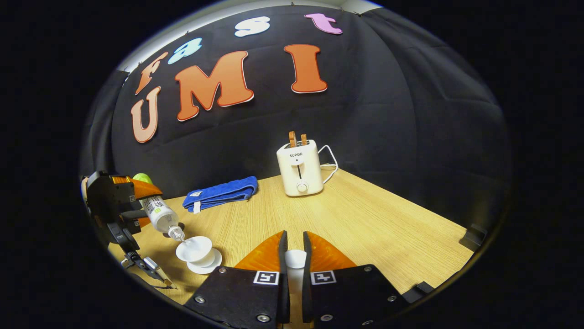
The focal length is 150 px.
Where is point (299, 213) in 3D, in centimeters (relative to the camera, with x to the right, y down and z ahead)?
(1.8, 12.7, 35.1)

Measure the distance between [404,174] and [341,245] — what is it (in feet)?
1.821

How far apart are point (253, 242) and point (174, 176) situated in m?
0.620

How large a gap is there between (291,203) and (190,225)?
338 mm

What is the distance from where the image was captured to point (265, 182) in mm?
655

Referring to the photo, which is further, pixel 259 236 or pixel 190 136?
pixel 190 136

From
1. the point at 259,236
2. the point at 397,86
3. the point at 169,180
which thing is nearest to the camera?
the point at 259,236

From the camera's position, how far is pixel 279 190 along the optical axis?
530 mm

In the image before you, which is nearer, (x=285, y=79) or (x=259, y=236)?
(x=259, y=236)

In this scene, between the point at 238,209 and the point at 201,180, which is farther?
the point at 201,180

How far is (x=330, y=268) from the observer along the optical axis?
0.074 metres

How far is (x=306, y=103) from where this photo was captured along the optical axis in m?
0.580

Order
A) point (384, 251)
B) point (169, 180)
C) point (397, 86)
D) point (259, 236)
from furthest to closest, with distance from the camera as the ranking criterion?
point (169, 180)
point (397, 86)
point (259, 236)
point (384, 251)

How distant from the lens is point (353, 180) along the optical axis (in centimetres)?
47.7

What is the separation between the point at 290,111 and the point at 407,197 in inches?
28.43

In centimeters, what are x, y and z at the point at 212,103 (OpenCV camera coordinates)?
(-34.2, -31.9, 50.0)

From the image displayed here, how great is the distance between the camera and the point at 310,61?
19.19 inches

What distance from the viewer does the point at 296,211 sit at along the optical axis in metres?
0.363

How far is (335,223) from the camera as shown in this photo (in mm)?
280

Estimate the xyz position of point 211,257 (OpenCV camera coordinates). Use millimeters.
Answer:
(-133, 163, 170)

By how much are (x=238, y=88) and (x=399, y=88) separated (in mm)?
700

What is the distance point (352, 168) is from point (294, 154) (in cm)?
44.0

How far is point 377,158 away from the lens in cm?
61.0
